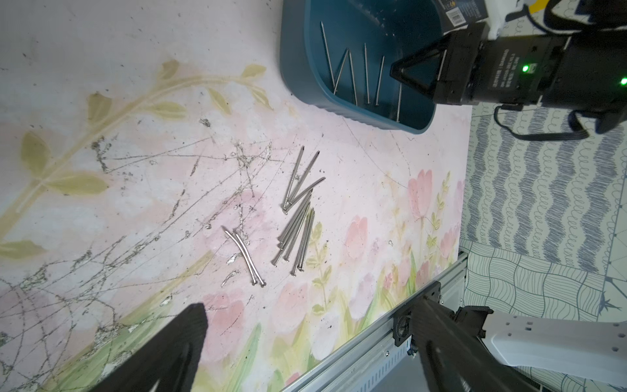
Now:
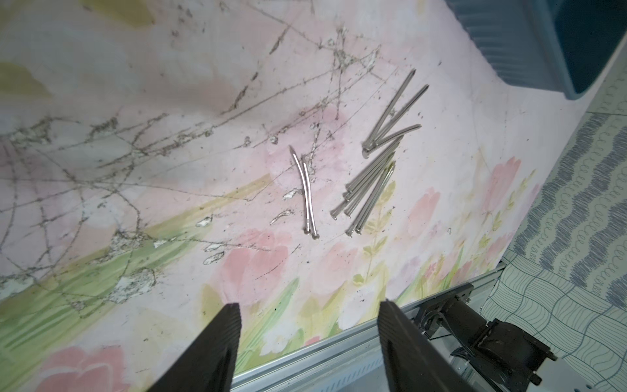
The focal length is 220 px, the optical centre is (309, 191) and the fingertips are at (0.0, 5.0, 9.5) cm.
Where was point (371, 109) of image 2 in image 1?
[279, 181]
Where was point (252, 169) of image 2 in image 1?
[196, 251]
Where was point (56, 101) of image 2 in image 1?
[49, 253]
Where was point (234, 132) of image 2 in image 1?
[176, 231]
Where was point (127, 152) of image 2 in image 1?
[100, 269]
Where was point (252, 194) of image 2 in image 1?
[200, 269]
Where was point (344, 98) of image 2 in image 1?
[254, 182]
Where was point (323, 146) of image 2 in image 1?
[248, 217]
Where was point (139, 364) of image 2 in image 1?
out of view
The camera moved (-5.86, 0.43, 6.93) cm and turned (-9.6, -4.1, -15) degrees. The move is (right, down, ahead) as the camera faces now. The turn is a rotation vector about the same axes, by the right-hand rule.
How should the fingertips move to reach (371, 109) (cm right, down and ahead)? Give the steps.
In image 1: (279, 181)
Lens distortion: small
With the camera's turn undone = (279, 181) rotated by (9.6, 4.1, 15) degrees = (303, 138)
Shift in x = 303 - 371 = -68 px
Pixels from centre = 303 - 309 = -6 px
Depth = (focal length × move right - pixels from centre × move ahead) / shift = (220 × (-5.86) - (-6) × 6.93) / (-68) = (-1289.2 - (-41.58)) / (-68) = -1247.62 / (-68) = 18.3 cm
Right of the camera ≈ 5.2 cm
Down from the camera ≈ -6.4 cm
Offset = (right, down, depth) - fingertips = (5.2, -6.4, 18.3) - (0.0, 5.0, 9.5) = (5.2, -11.4, 8.8) cm
Between the fingers? no
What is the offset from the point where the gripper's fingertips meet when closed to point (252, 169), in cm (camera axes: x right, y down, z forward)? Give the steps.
In image 1: (196, 251)
Lens distortion: small
With the camera's turn undone = (196, 251) rotated by (9.6, 4.1, 15) degrees = (211, 185)
Shift in x = 211 - 252 = -41 px
Pixels from centre = 211 - 309 = -98 px
Depth = (focal length × move right - pixels from centre × move ahead) / shift = (220 × (-5.86) - (-98) × 6.93) / (-41) = (-1289.2 - (-679.14)) / (-41) = -610.06 / (-41) = 14.9 cm
Right of the camera = (x - centre x) × depth / focal length = (252 - 309) × 14.9 / 220 = -3.9 cm
Down from the camera = (y - centre y) × depth / focal length = (169 - 191) × 14.9 / 220 = -1.5 cm
Offset = (right, down, depth) - fingertips = (-3.9, -1.5, 14.9) - (0.0, 5.0, 9.5) = (-3.9, -6.5, 5.4) cm
Between the fingers? no
